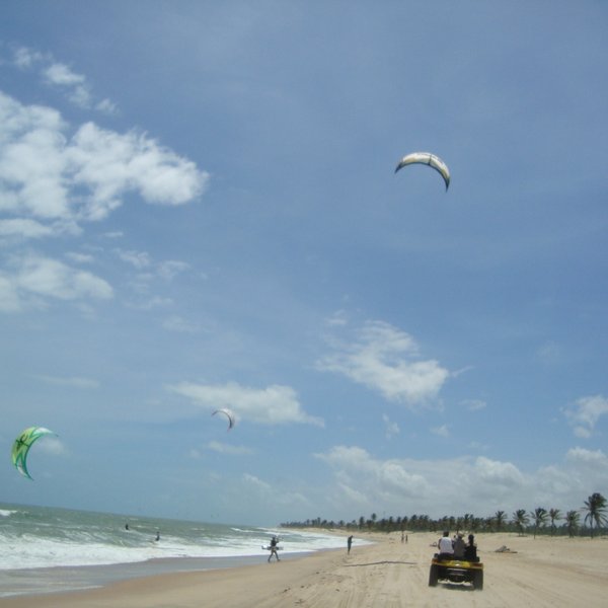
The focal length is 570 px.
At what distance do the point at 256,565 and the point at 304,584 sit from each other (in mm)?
12403

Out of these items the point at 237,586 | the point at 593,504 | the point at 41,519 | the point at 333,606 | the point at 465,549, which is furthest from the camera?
the point at 593,504

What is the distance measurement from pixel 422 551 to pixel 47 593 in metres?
27.7

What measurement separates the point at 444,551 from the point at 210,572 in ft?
39.5

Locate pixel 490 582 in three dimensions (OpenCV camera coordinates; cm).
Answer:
(502, 747, 1529)

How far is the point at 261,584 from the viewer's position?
16641 mm

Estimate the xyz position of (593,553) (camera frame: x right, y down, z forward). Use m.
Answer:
(17.12, 14.78, 33.69)

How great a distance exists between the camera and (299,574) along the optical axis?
2017cm

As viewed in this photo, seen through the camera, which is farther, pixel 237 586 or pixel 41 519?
pixel 41 519

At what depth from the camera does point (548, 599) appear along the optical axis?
12.2 meters

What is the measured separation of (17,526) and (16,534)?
8.54 meters

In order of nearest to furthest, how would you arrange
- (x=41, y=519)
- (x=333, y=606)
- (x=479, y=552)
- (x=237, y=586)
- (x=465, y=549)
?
(x=333, y=606), (x=465, y=549), (x=237, y=586), (x=479, y=552), (x=41, y=519)

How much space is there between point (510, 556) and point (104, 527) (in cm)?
4000

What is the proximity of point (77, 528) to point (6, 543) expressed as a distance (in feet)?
70.3

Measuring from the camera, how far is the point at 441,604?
10734 mm

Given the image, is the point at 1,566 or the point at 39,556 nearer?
the point at 1,566

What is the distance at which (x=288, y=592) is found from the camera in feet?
42.9

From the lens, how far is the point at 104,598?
42.2 feet

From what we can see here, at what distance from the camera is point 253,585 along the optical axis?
1639 centimetres

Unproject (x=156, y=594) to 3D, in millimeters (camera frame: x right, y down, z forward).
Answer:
(-3679, 7245, 14203)

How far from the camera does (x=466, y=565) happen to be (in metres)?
13.0

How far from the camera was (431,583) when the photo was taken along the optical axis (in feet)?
43.8
